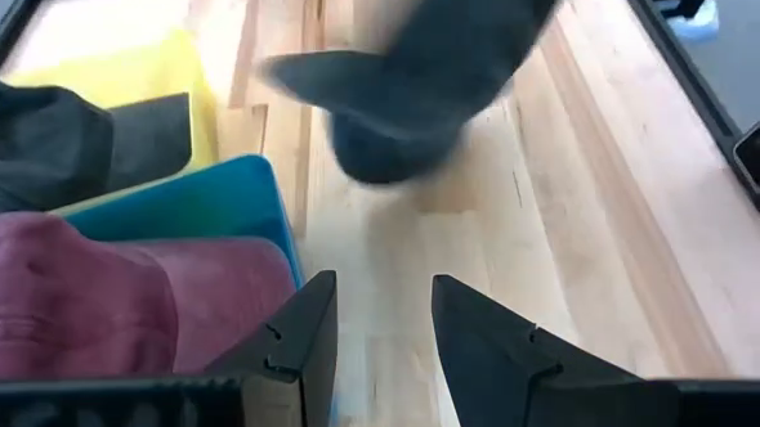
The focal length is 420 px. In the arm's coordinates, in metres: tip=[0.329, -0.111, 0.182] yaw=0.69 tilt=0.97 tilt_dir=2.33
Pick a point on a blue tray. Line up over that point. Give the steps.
Blue tray: at (193, 208)
Spot straight below the gripper: (397, 417)
Gap right in the image ≈ -0.140 m
Gap up in the image ≈ 0.135 m
Image right, in the arm's axes = (cos(yaw), sin(yaw)) = (cos(0.69), sin(0.69)) = (0.771, 0.637)
Image up, in the arm's axes = (-sin(yaw), cos(yaw)) = (-0.637, 0.771)
Move = gap right × image right + gap up × image up = -0.140 × (0.771, 0.637) + 0.135 × (-0.637, 0.771) = (-0.194, 0.015) m
New position = tip + move = (0.329, -0.111) + (-0.194, 0.015) = (0.135, -0.096) m
Distance to move = √((-0.194)² + 0.015²) = 0.195 m
Lined up to begin with (within 0.02 m)? 0.195 ≥ 0.02, so no
